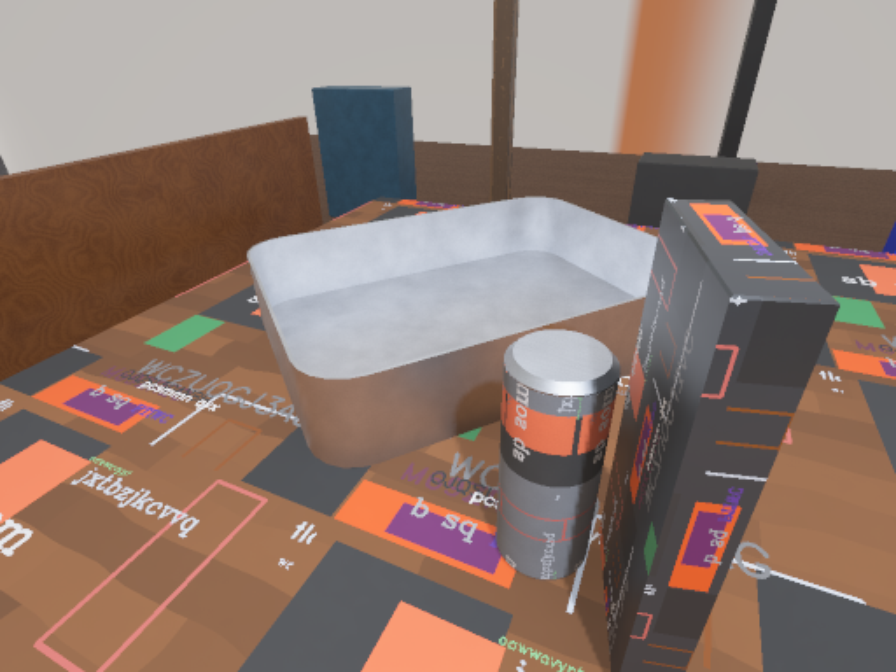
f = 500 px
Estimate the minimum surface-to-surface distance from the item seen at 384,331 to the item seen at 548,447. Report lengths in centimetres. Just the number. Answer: 8.0
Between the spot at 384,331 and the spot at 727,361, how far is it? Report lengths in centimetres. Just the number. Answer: 40.5
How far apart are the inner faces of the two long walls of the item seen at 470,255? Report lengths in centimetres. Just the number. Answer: 29.2
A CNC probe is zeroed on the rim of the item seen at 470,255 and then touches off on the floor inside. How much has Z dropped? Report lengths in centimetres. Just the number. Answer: 7.4
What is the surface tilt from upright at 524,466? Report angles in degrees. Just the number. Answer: 0
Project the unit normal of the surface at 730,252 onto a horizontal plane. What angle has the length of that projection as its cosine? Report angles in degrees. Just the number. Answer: 90
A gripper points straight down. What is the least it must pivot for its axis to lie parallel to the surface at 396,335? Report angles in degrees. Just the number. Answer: 90
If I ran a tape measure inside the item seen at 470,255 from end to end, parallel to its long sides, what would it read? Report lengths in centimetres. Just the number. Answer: 38.6
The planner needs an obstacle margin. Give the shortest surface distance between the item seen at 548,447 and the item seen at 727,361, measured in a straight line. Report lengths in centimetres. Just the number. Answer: 0.8
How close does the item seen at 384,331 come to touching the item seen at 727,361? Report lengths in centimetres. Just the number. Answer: 11.6
